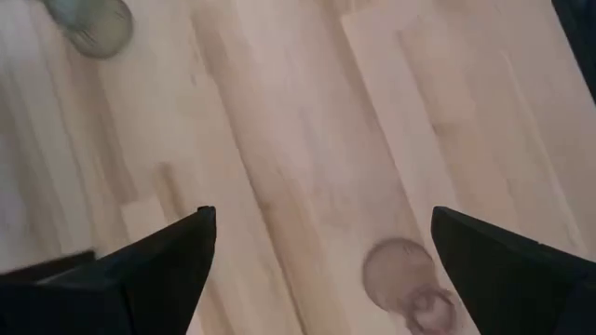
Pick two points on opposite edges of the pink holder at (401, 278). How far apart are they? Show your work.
Real size ≈ 6.1 cm
Edge pixels: (381, 308), (436, 276)
Size in the image = √((436 - 381)² + (308 - 276)²) = 64 px
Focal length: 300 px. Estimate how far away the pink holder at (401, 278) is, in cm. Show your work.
Depth = focal length · real size / size in the image = 300 · 6.1 / 64 = 28.6 cm
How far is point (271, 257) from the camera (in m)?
0.296
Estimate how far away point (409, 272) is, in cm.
28.9
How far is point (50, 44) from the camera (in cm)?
31.8
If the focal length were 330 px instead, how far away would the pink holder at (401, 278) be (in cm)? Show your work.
Depth = focal length · real size / size in the image = 330 · 6.1 / 64 = 31.5 cm
